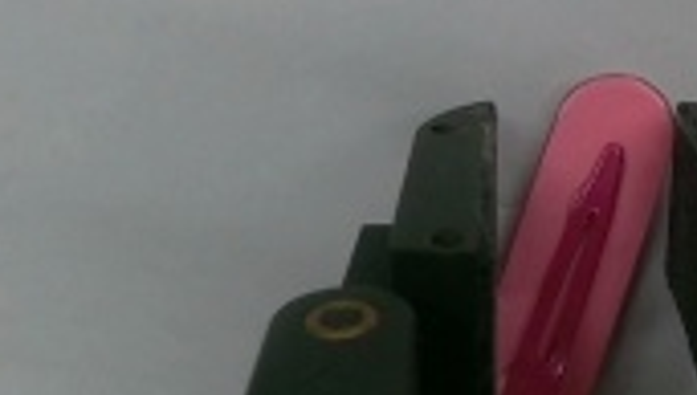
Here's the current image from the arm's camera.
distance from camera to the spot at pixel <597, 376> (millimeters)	103
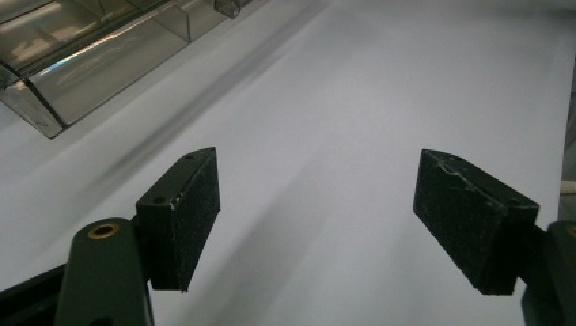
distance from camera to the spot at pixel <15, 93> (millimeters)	99
